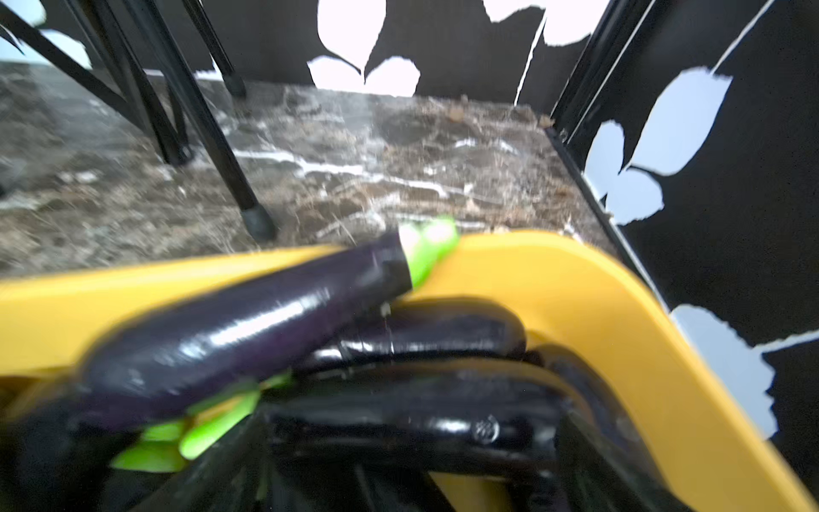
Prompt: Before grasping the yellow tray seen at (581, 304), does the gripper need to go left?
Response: No

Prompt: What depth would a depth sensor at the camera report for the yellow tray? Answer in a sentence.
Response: The depth is 16.5 centimetres.

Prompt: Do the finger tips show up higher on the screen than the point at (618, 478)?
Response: Yes.

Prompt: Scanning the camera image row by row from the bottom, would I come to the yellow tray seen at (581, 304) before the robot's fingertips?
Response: No.

